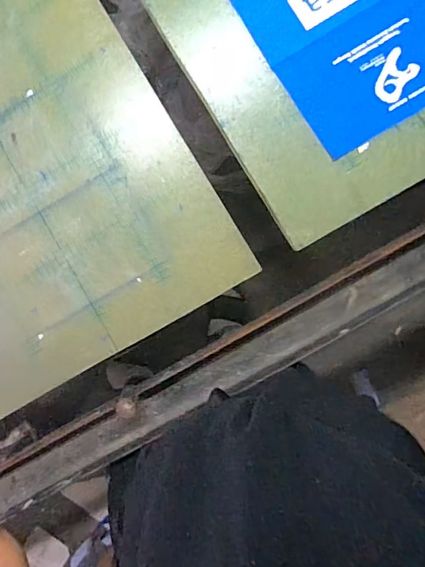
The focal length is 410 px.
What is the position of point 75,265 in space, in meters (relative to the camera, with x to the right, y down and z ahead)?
(-0.197, -0.027, 0.556)

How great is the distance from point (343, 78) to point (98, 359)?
1.670 feet

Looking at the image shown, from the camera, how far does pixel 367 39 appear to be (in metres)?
0.550

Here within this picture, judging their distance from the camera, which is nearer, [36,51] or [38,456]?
[36,51]

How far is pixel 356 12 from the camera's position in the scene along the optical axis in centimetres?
54.8

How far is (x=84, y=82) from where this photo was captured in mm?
522

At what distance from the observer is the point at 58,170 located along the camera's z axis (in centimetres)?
54.4

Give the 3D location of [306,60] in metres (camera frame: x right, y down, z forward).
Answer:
(0.122, -0.304, 0.551)

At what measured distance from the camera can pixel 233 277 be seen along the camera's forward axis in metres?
0.575

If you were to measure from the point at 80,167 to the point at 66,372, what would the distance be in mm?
290

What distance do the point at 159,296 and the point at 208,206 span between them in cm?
14.2

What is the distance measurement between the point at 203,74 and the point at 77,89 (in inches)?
6.94

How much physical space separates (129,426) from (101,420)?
0.041 meters

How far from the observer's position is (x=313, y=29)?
54.7 cm

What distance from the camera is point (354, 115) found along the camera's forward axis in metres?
0.562

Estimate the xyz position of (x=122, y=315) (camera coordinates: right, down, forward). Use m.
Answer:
(-0.132, 0.043, 0.573)

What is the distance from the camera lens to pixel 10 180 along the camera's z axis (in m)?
0.539

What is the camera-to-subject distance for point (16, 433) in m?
0.642

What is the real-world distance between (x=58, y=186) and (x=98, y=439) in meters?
0.361
